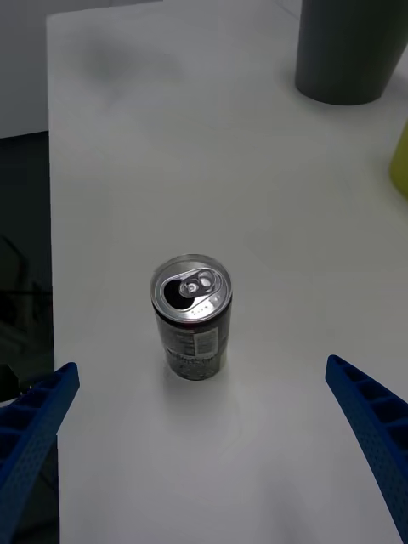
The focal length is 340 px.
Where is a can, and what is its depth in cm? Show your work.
Position in the image: (191, 307)
Edges: (156, 317), (229, 317)
Size in the image = 229 - 156 = 73 px
True size ≈ 4.6 cm
Distance = focal length · true size / size in the image = 340 · 4.6 / 73 = 21.4 cm
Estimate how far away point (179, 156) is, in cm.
46.4
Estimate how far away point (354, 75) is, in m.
0.507
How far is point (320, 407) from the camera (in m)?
0.261
